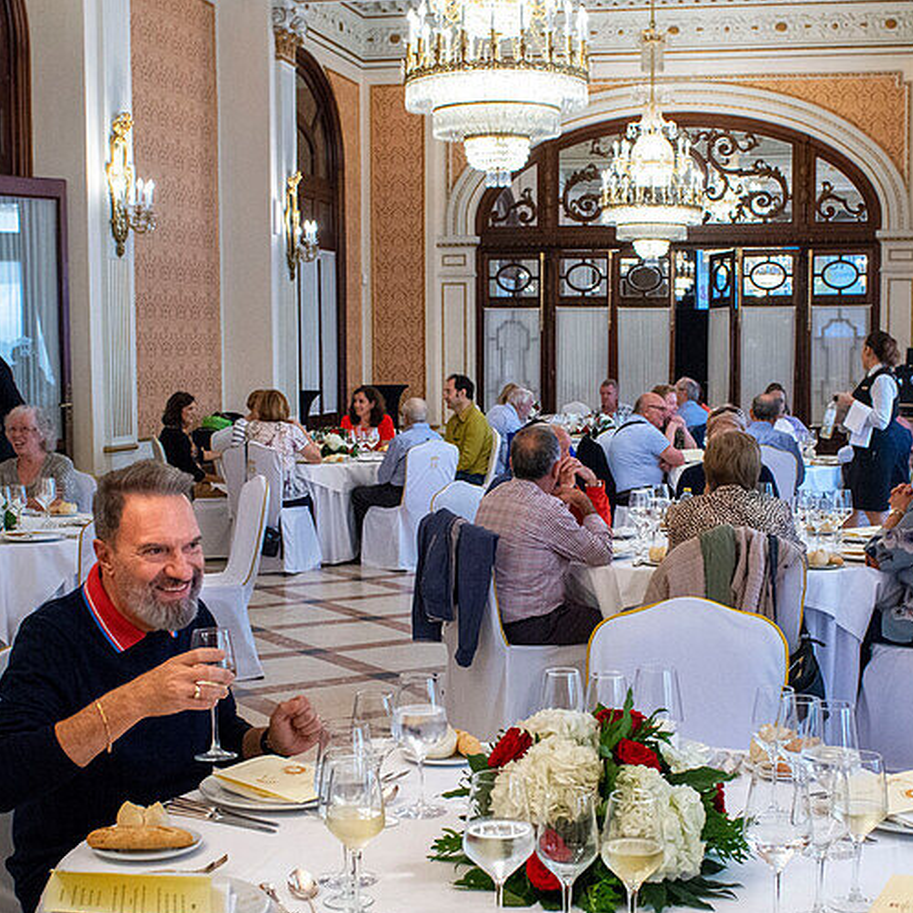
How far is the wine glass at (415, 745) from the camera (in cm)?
251.8
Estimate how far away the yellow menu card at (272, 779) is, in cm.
275.6
